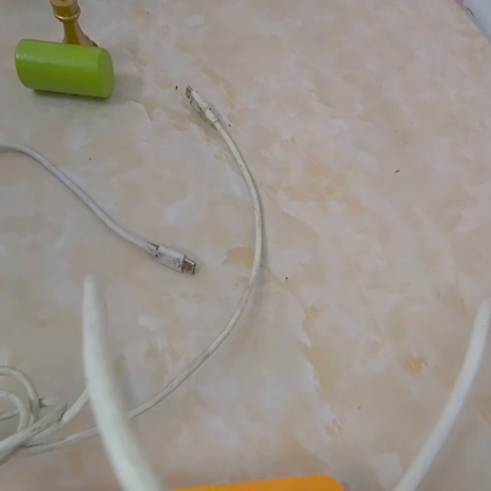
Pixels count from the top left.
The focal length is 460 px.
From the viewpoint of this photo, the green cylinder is 12 inches away.
